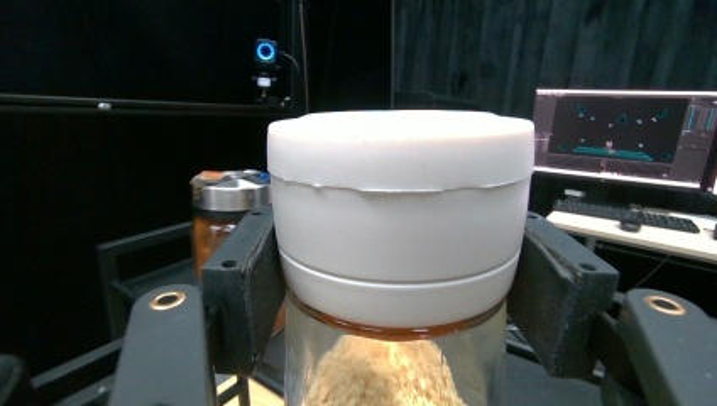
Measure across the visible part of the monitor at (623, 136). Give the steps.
Real size ~ 36.5 cm
Edges: (623, 181), (625, 90)
Size in pixels = sqrt((625 - 623)**2 + (181 - 90)**2) = 91 px
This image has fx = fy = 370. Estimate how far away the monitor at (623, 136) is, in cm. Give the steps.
Distance from the camera = focal length * real size / size in pixels = 370 * 36.5 / 91 = 148.4 cm
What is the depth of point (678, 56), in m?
1.417
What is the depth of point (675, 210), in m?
1.402
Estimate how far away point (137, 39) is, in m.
0.987
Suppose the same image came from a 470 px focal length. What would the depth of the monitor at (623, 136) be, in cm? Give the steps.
Distance from the camera = focal length * real size / size in pixels = 470 * 36.5 / 91 = 188.5 cm
